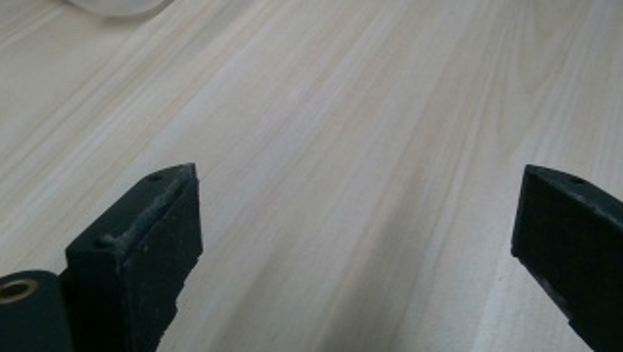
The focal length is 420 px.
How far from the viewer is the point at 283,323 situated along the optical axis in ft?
0.415

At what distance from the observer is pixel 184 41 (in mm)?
178

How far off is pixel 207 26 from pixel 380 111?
0.085m

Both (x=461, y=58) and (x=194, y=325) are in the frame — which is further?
(x=461, y=58)

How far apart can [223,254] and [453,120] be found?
106 millimetres

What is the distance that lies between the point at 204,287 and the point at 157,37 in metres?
0.110

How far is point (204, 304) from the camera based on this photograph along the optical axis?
0.416 feet

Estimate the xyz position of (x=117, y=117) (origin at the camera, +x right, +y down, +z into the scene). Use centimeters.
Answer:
(-7.2, -2.2, 15.6)

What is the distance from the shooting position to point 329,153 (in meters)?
0.158

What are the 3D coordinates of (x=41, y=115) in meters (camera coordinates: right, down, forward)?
(-0.099, -0.022, 0.153)

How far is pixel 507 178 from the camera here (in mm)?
161

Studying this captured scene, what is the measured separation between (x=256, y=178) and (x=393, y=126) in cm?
5.9

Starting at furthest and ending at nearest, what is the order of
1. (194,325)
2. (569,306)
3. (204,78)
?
(204,78) > (194,325) > (569,306)

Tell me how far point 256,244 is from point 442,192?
70mm

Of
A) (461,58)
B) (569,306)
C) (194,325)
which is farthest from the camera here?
(461,58)

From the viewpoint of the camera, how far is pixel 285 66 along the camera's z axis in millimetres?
178

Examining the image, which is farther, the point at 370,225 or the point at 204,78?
the point at 204,78

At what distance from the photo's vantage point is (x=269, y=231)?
140mm

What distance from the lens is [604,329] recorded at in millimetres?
68

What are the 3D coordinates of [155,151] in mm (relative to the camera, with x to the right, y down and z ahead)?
(-56, -9, 151)

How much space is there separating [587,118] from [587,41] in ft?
0.179

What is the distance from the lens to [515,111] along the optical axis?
179 millimetres

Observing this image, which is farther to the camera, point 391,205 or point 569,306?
point 391,205
